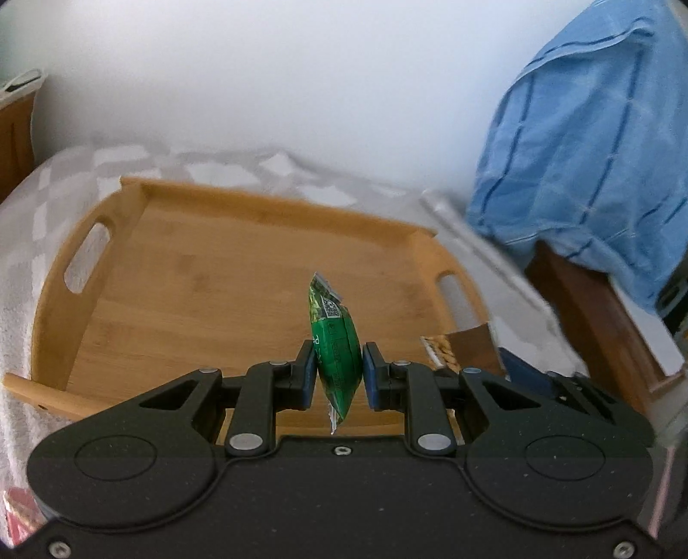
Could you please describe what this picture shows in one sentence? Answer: A black two-fingered gripper holds a shiny green packet in front of a wooden tray on a checked cloth, with a blue cloth draped at the right.
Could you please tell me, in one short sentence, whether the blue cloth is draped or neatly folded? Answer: The blue cloth is draped loosely.
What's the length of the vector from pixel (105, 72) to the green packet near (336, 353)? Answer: Roughly 0.600 metres
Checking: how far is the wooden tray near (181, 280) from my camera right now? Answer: Roughly 0.252 metres
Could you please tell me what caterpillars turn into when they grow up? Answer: Butterflies or moths
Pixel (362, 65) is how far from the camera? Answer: Roughly 0.440 metres
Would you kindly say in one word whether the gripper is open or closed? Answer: Closed
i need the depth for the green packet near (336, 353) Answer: Roughly 0.127 metres
